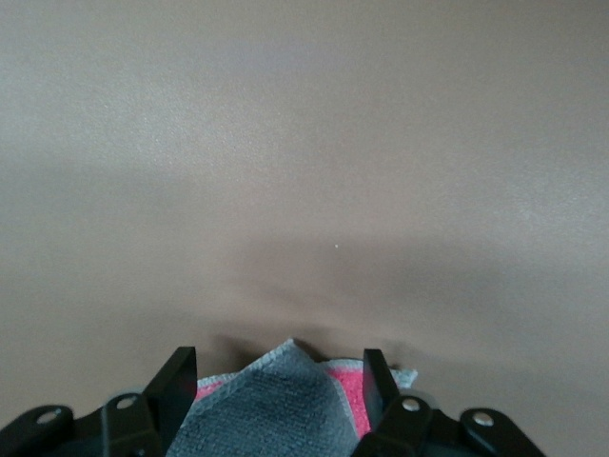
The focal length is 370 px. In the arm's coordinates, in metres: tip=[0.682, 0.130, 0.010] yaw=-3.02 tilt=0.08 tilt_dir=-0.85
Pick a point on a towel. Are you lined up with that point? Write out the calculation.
Towel: pixel (271, 408)
Spot straight below the gripper: (282, 363)
Error right in the image ≈ -0.005 m
Error up in the image ≈ -0.017 m
Image right, in the arm's axes = (cos(yaw), sin(yaw)) = (cos(-3.02), sin(-3.02)) = (-0.993, -0.121)
Image up, in the arm's axes = (-sin(yaw), cos(yaw)) = (0.121, -0.993)
Move = error right × image right + error up × image up = -0.005 × (-0.993, -0.121) + (-0.017) × (0.121, -0.993) = (0.003, 0.017) m
New position = tip + move = (0.682, 0.130) + (0.003, 0.017) = (0.685, 0.147) m
Distance to move = √(0.003² + 0.017²) = 0.017 m
Lined up (within 0.02 m)? 0.017 < 0.02, so yes
